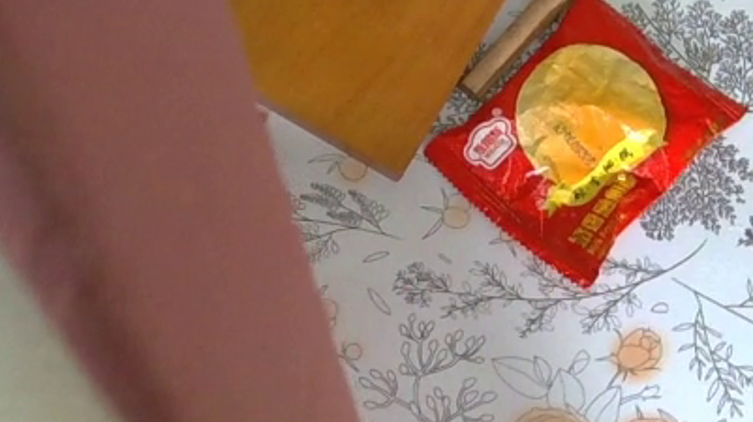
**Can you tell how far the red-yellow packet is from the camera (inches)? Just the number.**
12

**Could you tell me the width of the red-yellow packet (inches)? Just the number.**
4

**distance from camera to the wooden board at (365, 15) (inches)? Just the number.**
12

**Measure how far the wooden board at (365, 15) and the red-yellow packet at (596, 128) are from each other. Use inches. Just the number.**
4

